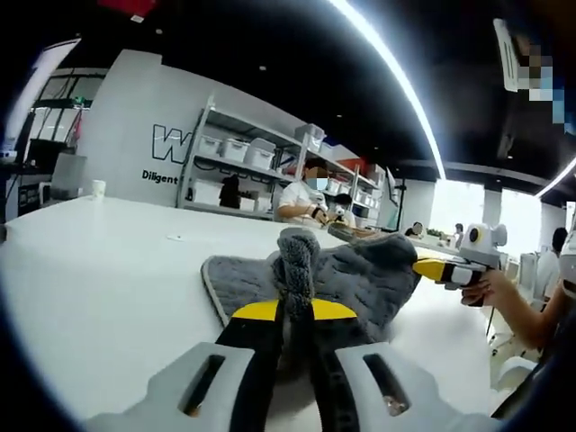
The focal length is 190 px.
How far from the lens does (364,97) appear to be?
2417mm

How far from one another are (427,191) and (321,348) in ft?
20.565

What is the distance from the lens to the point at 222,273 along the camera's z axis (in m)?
0.239

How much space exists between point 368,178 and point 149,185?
4.871m

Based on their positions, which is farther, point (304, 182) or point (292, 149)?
point (292, 149)

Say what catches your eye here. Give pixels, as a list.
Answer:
- towel (346, 279)
- white worktop (99, 279)

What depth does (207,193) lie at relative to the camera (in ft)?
7.185

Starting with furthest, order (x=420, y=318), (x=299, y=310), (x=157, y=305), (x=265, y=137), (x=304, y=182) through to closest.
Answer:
1. (x=265, y=137)
2. (x=304, y=182)
3. (x=420, y=318)
4. (x=157, y=305)
5. (x=299, y=310)

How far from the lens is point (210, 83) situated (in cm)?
222.0

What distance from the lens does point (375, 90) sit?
215.8cm

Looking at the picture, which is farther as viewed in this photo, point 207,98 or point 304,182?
point 207,98

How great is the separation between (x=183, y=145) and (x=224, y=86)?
1165 millimetres

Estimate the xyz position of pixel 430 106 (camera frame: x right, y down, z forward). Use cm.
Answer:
(227.2, -178.3, 208.8)

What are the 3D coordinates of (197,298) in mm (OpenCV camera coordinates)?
(-108, 95, 187)

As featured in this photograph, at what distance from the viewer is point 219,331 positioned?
0.467 ft

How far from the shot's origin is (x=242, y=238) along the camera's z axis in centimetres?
57.0

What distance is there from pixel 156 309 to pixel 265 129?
254.4cm

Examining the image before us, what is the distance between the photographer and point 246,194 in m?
2.984
